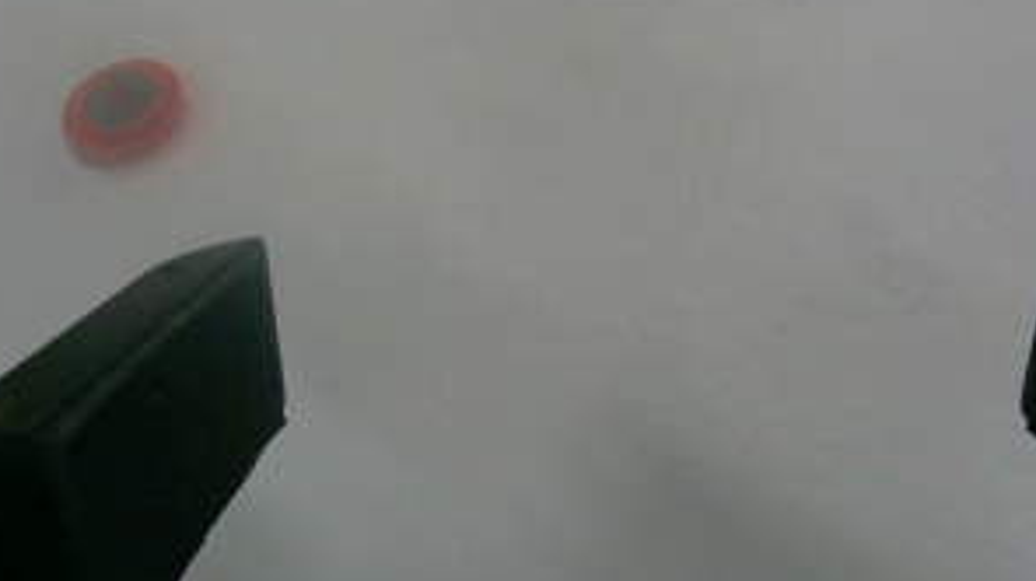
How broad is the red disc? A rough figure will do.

0.03 metres

